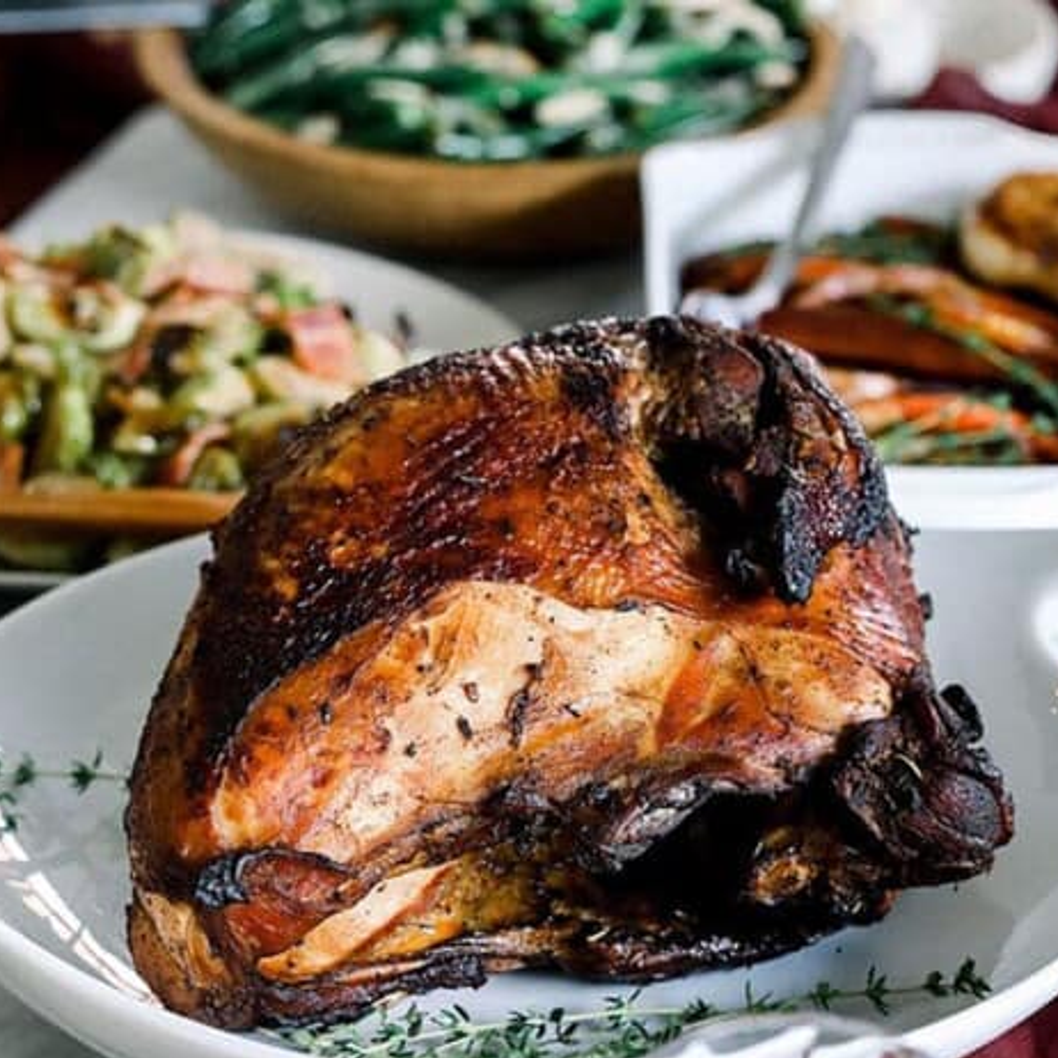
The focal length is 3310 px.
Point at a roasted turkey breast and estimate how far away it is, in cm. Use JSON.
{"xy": [548, 690], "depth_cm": 75.1}
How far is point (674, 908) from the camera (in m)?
0.798
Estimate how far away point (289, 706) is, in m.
0.733
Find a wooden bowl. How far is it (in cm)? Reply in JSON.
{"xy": [438, 186], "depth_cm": 122.8}
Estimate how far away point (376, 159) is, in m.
1.237
